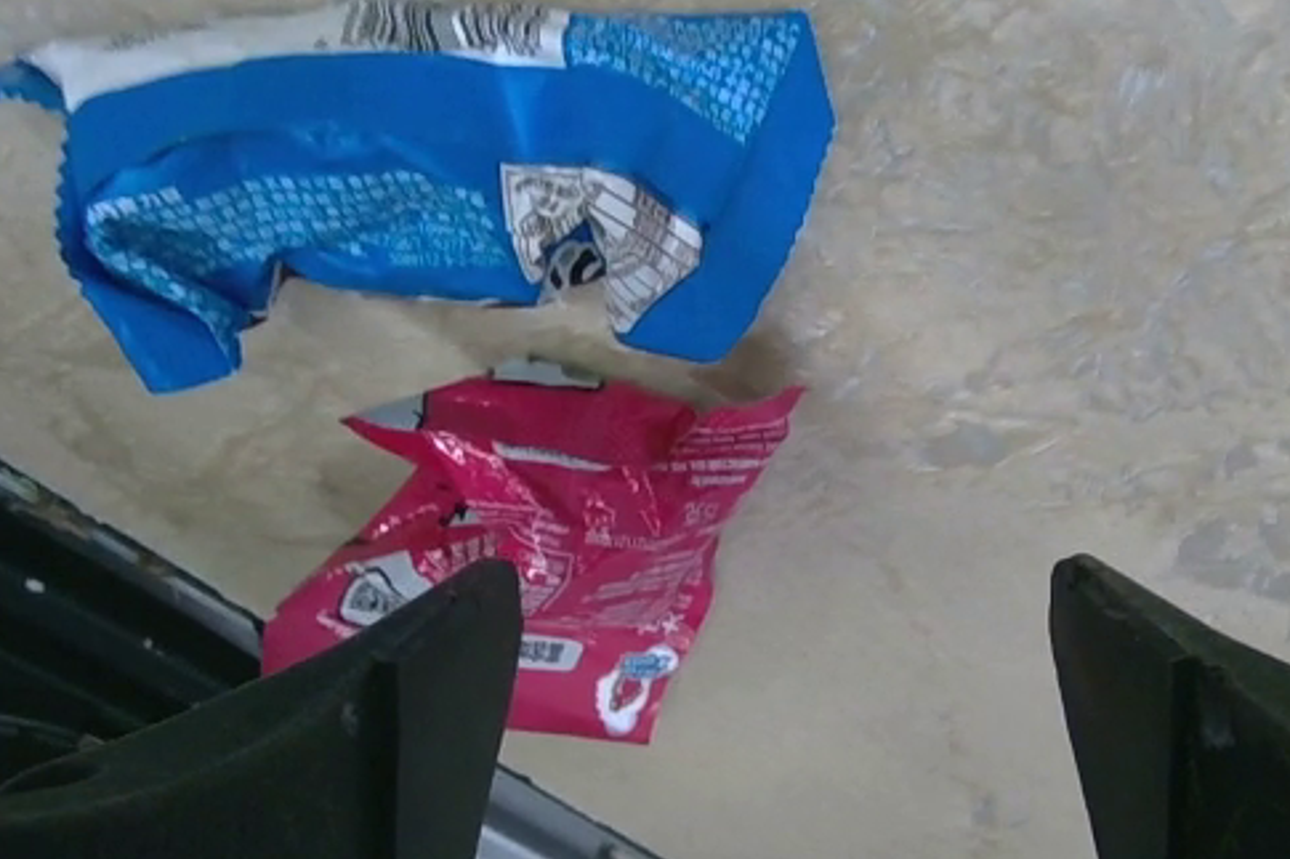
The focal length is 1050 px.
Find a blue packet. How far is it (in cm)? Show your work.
Pixel: (381, 144)
Endpoints: (60, 206), (819, 165)
Apparent span = √((819 - 60)² + (206 - 165)²) = 760 px
True span ≈ 10.4 cm
Depth = focal length × true span / apparent span = 1050 × 10.4 / 760 = 14.4 cm
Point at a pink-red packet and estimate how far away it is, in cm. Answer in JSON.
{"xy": [605, 488], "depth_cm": 18.3}
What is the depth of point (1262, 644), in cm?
26.2
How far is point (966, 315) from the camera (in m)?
0.195
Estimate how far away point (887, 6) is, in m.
0.160
